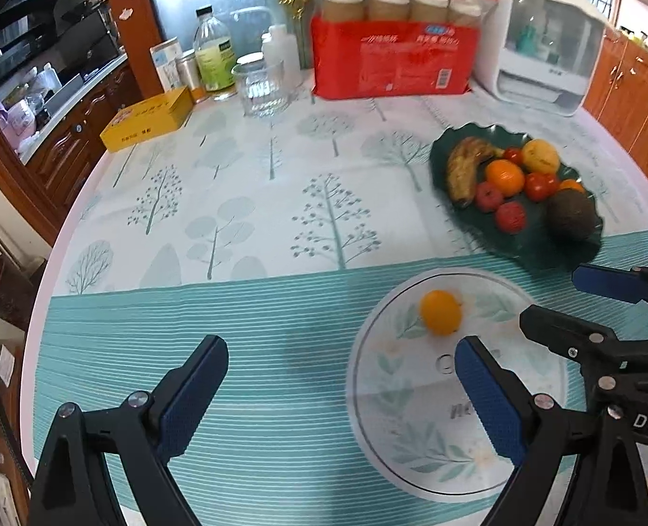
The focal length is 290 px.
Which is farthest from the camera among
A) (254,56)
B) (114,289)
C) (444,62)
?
(254,56)

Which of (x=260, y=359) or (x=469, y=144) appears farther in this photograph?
(x=469, y=144)

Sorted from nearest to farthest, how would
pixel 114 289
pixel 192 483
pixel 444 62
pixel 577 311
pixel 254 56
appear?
pixel 192 483 → pixel 577 311 → pixel 114 289 → pixel 444 62 → pixel 254 56

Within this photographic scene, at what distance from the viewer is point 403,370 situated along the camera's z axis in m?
0.209

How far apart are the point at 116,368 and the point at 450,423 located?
304 mm

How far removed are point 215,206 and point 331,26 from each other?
0.955 feet

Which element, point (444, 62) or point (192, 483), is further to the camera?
point (444, 62)

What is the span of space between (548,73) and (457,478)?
24.34 inches

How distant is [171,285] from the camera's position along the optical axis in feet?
0.875

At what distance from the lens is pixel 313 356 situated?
0.729 ft

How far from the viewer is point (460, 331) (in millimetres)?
220

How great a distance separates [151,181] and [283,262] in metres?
0.262

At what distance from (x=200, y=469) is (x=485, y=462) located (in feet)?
0.729

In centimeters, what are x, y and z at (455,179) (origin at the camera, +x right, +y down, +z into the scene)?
(13.0, -8.3, 26.1)

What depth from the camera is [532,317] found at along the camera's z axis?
4.57 inches

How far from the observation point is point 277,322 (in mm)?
239

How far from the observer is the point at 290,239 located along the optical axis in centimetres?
28.3

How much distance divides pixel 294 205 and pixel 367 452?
0.245 metres

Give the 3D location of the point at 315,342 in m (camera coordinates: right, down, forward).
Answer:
(-0.007, 0.064, 0.228)

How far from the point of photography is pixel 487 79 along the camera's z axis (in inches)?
16.19

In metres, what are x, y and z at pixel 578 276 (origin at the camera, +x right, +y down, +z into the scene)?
(0.162, 0.010, 0.134)

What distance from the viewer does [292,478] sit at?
0.171 metres
